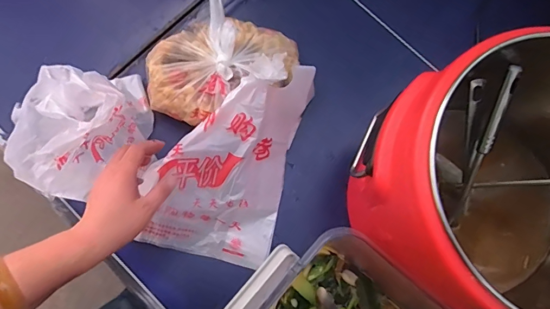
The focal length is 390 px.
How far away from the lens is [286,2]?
710 millimetres

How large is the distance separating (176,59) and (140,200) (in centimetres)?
25.1

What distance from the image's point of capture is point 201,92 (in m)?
0.580

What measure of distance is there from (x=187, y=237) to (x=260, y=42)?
12.34 inches

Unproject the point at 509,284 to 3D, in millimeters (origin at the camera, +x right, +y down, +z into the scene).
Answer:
(319, 177, 537)

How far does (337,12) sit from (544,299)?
54.0 centimetres

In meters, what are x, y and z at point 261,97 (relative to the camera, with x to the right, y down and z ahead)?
(-0.020, -0.081, 0.558)

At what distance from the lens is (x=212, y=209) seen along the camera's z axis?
58.6 centimetres

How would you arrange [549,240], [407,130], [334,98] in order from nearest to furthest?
[407,130], [549,240], [334,98]

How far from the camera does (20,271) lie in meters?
0.355

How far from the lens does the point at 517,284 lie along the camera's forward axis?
1.745 feet

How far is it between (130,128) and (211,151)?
0.445 ft

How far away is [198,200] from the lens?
57.9 cm

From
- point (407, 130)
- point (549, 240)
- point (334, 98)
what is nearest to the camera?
point (407, 130)

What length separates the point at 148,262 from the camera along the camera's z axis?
69.1 cm

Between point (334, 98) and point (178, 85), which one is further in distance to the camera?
point (334, 98)

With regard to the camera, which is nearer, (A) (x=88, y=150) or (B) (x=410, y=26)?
(A) (x=88, y=150)

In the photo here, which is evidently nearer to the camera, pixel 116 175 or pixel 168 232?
pixel 116 175

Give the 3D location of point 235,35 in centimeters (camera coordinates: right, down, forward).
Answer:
(-5.8, -17.2, 57.0)

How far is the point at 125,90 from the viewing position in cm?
60.2

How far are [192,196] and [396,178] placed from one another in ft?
0.994

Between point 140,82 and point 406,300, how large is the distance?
515 millimetres

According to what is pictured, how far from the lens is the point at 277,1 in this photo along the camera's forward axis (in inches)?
27.90
